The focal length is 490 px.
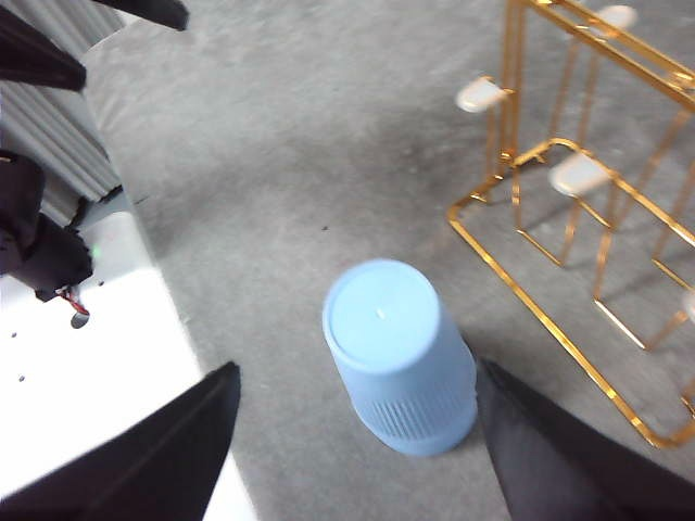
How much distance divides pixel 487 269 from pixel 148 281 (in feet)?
1.01

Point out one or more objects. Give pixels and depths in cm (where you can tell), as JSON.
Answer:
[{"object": "gold wire cupholder", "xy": [522, 239]}, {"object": "grey mat", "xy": [250, 195], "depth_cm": 48.6}]

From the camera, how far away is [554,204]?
0.40 m

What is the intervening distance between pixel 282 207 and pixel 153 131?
217 mm

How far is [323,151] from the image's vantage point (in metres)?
0.49

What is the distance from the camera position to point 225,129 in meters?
0.54

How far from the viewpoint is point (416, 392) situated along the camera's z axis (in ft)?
0.81

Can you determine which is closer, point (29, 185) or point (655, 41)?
point (29, 185)

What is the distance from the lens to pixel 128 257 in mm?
482

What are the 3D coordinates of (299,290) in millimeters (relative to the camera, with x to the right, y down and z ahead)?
(-49, 27, 420)

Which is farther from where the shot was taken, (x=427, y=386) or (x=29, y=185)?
(x=29, y=185)

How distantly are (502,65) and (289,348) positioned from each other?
0.35 m

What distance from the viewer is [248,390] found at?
1.263 feet

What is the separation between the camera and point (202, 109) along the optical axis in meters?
0.57

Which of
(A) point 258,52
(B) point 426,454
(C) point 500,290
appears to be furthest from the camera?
(A) point 258,52

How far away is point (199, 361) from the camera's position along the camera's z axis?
40.7 cm

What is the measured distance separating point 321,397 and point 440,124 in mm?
281

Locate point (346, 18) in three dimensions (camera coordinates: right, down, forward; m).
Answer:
(-0.011, -0.290, 0.593)
